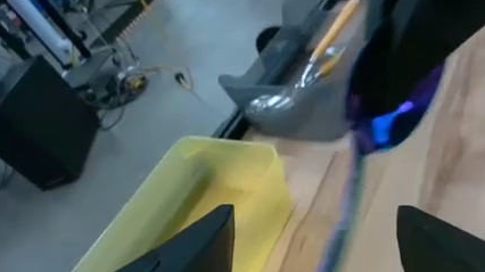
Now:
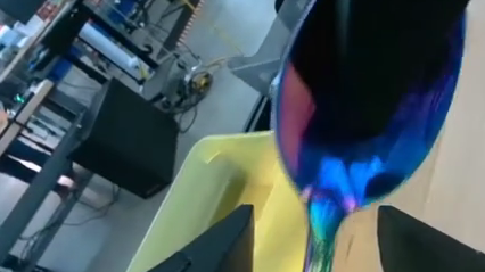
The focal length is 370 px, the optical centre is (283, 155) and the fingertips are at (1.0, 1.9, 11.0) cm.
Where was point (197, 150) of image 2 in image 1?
[179, 146]
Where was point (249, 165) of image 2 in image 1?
[219, 168]
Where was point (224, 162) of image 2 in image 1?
[198, 161]
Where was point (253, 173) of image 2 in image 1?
[220, 176]
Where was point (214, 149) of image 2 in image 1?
[193, 147]
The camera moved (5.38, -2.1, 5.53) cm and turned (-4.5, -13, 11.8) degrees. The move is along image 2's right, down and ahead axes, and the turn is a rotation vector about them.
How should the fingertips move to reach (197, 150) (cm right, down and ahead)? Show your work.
In image 1: (179, 146)
Lens distortion: small
With the camera's turn undone = (179, 146) rotated by (4.5, 13, -11.8) degrees = (262, 130)
Disparity in x = 262 − 197 = 65 px
Pixels from centre = 262 − 283 = -21 px
Depth = (focal length × move right − pixels from centre × move ahead) / disparity = (370 × 5.38 − (-21) × 5.53) / 65 = (1990.6 − (-116.13)) / 65 = 2106.73 / 65 = 32.4 cm
Right of the camera = (x − centre x) × depth / focal length = (197 − 283) × 32.4 / 370 = -7.5 cm
Down from the camera = (y − centre y) × depth / focal length = (150 − 155) × 32.4 / 370 = -0.4 cm
From the fingertips = (right, down, depth) − fingertips = (-7.5, -0.4, 32.4) − (1.0, 1.9, 11.0) = (-8.5, -2.3, 21.4) cm
If I closed now, would that point be between the fingertips? no
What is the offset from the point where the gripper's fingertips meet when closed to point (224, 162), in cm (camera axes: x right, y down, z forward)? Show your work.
In image 1: (198, 161)
Lens distortion: small
With the camera's turn undone = (198, 161) rotated by (4.5, 13, -11.8) degrees = (283, 141)
Disparity in x = 283 − 224 = 59 px
Pixels from centre = 283 − 283 = 0 px
Depth = (focal length × move right − pixels from centre × move ahead) / disparity = (370 × 5.38 − 0 × 5.53) / 59 = (1990.6 − 0) / 59 = 1990.6 / 59 = 33.7 cm
Right of the camera = (x − centre x) × depth / focal length = (224 − 283) × 33.7 / 370 = -5.4 cm
Down from the camera = (y − centre y) × depth / focal length = (162 − 155) × 33.7 / 370 = 0.6 cm
From the fingertips = (right, down, depth) − fingertips = (-5.4, 0.6, 33.7) − (1.0, 1.9, 11.0) = (-6.4, -1.3, 22.7) cm
If I closed now, would that point be between the fingertips? no
